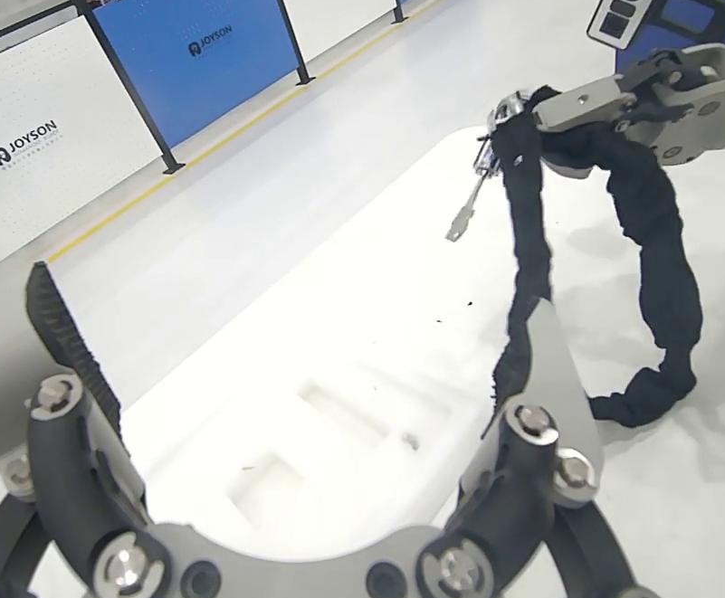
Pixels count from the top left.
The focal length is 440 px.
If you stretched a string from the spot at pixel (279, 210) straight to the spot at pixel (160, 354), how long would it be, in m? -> Approximately 0.886m
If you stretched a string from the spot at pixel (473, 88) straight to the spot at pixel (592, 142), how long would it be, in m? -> Approximately 2.474m
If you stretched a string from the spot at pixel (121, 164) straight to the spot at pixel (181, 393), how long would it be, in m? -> Approximately 2.617m
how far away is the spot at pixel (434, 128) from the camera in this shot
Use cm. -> Approximately 222.8cm
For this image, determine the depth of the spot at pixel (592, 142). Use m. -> Approximately 0.265m
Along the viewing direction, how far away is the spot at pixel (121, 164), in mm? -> Approximately 2500mm
